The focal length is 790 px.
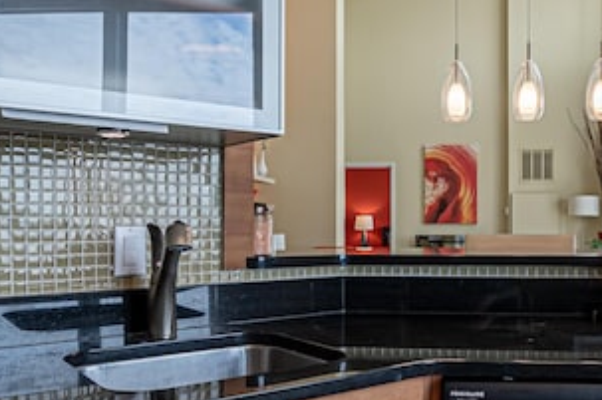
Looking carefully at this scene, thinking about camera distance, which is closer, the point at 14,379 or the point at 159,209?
the point at 14,379

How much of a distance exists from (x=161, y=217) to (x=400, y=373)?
29.3 inches

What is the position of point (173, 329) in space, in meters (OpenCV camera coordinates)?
(-0.28, 0.28, 1.73)

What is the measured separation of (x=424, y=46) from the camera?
311 inches

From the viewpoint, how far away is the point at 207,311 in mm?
1932

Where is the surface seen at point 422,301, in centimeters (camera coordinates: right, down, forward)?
(34, 28, 219)

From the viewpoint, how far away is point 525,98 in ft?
11.3

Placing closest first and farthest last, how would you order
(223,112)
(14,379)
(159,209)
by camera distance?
(14,379), (223,112), (159,209)

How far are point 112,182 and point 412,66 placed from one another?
21.1 ft

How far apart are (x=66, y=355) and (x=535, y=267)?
1.28 metres

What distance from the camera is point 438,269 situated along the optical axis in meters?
2.19

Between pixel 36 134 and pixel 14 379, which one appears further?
pixel 36 134

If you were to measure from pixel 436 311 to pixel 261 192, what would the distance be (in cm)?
282

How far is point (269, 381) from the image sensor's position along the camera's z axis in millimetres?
1313

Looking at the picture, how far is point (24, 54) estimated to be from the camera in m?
1.34

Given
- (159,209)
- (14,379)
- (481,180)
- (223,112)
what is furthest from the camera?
(481,180)

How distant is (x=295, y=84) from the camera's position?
508 centimetres

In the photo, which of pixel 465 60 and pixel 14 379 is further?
pixel 465 60

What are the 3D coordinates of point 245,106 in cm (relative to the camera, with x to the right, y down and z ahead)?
(-11, -19, 161)

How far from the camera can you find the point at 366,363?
1.47 metres

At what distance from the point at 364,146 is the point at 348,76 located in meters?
0.75

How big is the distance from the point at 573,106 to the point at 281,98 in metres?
6.38

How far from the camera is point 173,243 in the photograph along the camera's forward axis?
5.39ft
